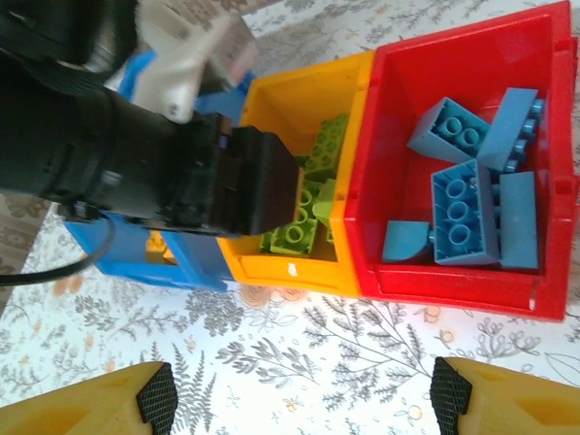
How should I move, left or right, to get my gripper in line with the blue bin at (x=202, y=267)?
Left
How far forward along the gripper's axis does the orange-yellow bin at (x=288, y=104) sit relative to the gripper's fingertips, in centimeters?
30.0 centimeters
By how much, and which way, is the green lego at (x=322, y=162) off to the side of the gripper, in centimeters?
Right: 2.1 centimeters
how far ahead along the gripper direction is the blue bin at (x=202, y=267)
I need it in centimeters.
20.9 centimeters
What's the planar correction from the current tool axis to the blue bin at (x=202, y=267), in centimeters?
Left: 8.1 centimeters, down: 9.0 centimeters
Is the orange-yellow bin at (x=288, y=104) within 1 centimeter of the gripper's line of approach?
No
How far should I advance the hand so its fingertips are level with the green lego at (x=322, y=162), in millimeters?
249 millimeters
